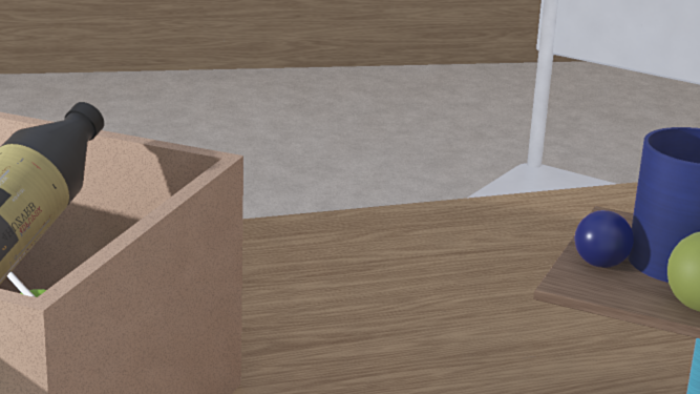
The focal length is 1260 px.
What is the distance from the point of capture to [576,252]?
0.98 meters

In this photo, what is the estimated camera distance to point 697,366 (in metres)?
0.97

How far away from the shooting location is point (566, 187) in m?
2.41

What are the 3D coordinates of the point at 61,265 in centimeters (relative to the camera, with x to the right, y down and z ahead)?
(-26.3, 6.2, 114.2)

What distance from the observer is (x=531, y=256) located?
1.41m

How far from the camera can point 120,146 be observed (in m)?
1.07

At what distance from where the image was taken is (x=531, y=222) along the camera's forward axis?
149.4 cm

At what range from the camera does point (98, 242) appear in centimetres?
111.8

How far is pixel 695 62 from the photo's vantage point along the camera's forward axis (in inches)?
89.10

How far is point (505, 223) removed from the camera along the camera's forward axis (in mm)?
1488

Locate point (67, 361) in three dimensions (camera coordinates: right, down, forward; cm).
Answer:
(-18.7, 10.9, 82.9)

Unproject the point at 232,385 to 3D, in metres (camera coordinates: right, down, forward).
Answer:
(-0.104, 0.166, 1.115)
